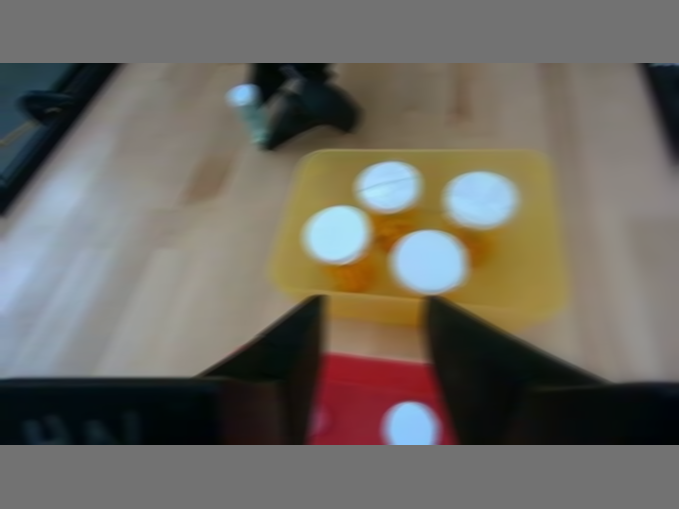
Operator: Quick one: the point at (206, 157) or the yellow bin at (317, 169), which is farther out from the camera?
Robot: Looking at the yellow bin at (317, 169) and the point at (206, 157), the one further back is the point at (206, 157).
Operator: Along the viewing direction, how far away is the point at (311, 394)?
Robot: The point at (311, 394) has a depth from the camera of 3.3 inches.
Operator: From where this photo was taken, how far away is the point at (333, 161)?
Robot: Measured from the camera, the point at (333, 161) is 11.2 inches away.
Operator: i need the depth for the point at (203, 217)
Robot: Measured from the camera, the point at (203, 217) is 14.4 inches away.
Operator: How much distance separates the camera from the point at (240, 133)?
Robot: The estimated depth of the point at (240, 133) from the camera is 16.7 inches.
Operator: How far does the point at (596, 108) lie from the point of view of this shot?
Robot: The point at (596, 108) is at a depth of 13.7 inches.
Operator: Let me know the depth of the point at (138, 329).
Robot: Looking through the camera, the point at (138, 329) is about 12.2 inches away.
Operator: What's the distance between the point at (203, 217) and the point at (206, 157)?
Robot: Taking depth into account, the point at (203, 217) and the point at (206, 157) are 3.6 inches apart.
